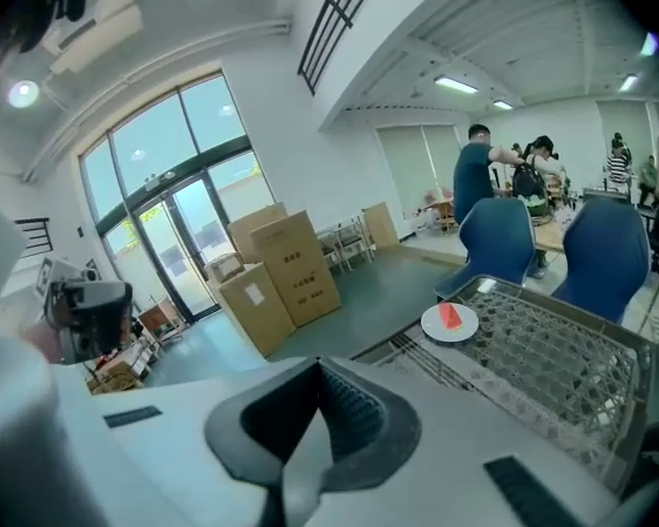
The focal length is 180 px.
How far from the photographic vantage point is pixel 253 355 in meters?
1.649

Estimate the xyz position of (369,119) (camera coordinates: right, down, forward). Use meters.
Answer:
(0.860, -3.019, 3.127)

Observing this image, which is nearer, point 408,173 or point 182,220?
point 182,220

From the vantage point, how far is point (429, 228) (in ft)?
12.909

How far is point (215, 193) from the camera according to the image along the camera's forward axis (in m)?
2.715

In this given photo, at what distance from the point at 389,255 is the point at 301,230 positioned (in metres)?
1.795

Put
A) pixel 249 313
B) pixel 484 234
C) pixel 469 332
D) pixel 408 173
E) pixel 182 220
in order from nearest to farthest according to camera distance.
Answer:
pixel 469 332 < pixel 484 234 < pixel 249 313 < pixel 182 220 < pixel 408 173

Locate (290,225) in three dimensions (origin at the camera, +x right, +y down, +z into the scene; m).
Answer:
(-0.361, -0.349, 1.597)

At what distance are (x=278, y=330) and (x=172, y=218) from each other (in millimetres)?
2897

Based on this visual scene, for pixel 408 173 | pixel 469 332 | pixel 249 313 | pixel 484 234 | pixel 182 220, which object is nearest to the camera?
pixel 469 332

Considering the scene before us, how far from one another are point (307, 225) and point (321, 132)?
2.419 meters

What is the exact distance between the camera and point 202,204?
8.812 feet

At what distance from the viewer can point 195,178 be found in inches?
99.23

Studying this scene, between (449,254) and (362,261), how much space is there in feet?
4.629

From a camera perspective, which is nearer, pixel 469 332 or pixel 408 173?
pixel 469 332

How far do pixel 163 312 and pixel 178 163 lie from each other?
267.4 centimetres

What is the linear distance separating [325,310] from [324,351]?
52.6 cm

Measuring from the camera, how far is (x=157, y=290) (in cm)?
257.8

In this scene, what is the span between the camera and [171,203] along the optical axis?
2.447 m

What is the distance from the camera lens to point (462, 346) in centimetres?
35.7

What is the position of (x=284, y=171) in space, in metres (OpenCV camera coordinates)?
(-0.773, -1.606, 2.868)

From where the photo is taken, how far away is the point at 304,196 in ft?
10.033

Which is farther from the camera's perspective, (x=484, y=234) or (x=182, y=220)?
(x=182, y=220)
